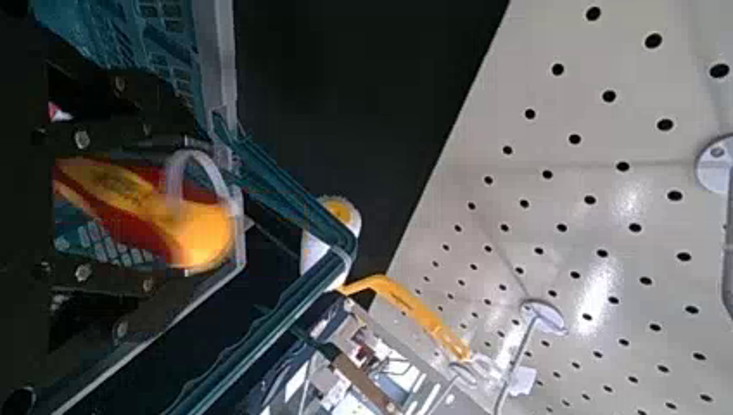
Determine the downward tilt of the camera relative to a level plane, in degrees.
Roughly 36 degrees.
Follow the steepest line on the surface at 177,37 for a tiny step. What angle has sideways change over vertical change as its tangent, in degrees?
Roughly 88 degrees.
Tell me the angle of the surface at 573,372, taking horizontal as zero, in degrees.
Roughly 1 degree.
